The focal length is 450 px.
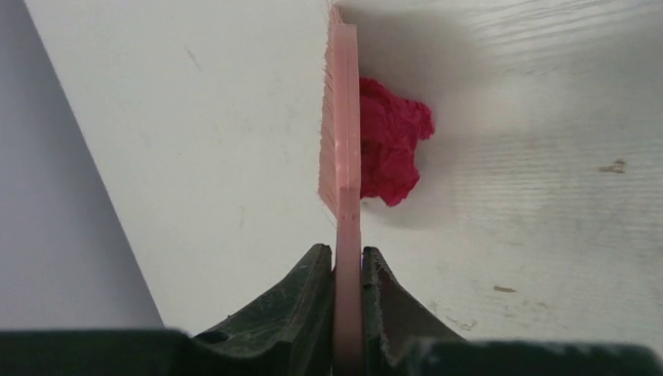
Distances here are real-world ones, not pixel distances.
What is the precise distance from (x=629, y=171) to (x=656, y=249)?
40mm

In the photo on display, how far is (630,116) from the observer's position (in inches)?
7.14

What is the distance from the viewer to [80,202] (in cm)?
47.8

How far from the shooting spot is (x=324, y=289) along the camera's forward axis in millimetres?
106

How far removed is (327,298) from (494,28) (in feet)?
0.518

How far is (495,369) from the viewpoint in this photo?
3.1cm

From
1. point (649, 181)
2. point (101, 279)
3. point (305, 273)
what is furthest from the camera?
point (101, 279)

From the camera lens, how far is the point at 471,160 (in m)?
0.230

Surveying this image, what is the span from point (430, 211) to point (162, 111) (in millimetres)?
233

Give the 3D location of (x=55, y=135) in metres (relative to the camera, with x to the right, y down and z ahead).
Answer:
(-0.272, -0.052, 0.460)

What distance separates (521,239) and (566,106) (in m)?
0.074

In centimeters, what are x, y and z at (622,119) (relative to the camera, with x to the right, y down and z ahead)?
(12.6, -3.0, 18.3)

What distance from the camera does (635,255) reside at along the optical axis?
0.200 metres

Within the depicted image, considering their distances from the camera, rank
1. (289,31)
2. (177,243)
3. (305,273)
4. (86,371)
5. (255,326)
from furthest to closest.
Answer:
(177,243) > (289,31) > (305,273) > (255,326) > (86,371)

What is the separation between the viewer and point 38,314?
446 mm

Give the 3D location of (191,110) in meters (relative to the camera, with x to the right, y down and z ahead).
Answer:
(-0.104, -0.058, 0.344)

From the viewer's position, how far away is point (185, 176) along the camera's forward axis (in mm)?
381

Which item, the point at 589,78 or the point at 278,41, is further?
the point at 278,41

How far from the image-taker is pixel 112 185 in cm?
45.8

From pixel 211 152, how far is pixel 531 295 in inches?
9.73

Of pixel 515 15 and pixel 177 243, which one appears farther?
pixel 177 243

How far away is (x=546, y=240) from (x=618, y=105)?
0.076m

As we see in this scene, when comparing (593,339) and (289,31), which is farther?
(289,31)
